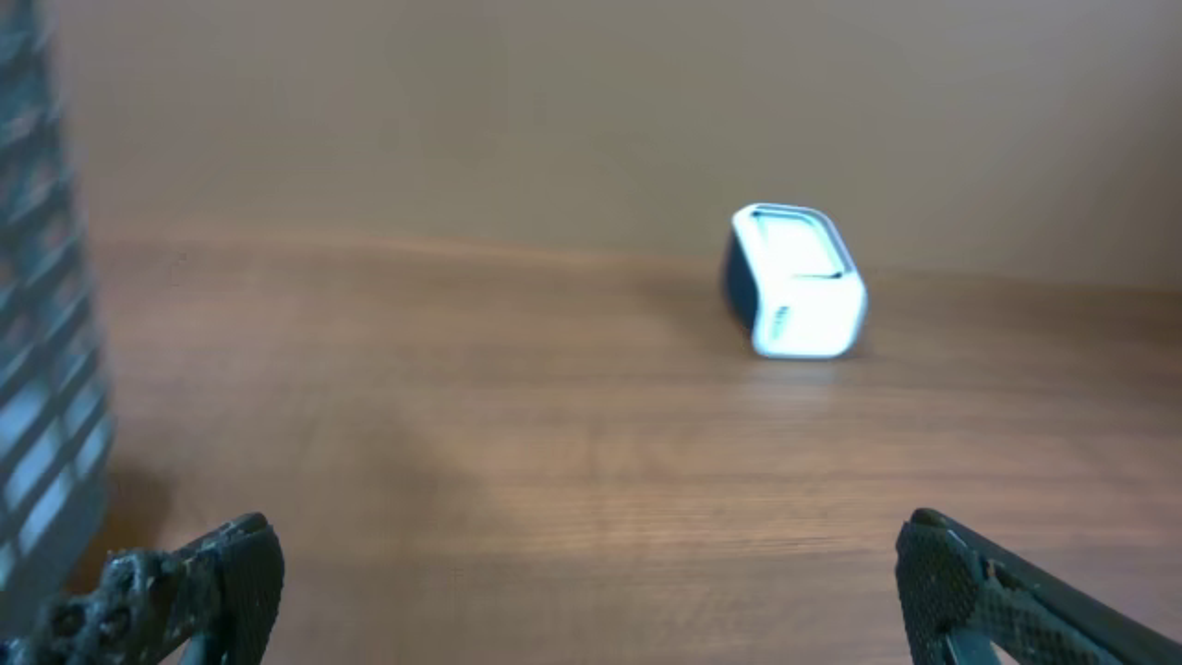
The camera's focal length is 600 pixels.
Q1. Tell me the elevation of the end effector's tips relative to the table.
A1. Roughly 17.2 centimeters

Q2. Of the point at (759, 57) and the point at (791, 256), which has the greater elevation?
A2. The point at (759, 57)

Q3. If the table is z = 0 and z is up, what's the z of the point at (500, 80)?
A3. Roughly 15.5 centimeters

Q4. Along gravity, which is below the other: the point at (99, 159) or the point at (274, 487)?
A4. The point at (274, 487)

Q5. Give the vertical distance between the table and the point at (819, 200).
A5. Roughly 7.5 centimeters

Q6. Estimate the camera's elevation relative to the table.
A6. Roughly 25.0 centimeters

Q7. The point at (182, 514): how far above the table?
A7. Roughly 0.0 centimeters

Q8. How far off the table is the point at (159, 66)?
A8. Roughly 13.5 centimeters

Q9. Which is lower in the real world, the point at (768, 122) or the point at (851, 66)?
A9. The point at (768, 122)

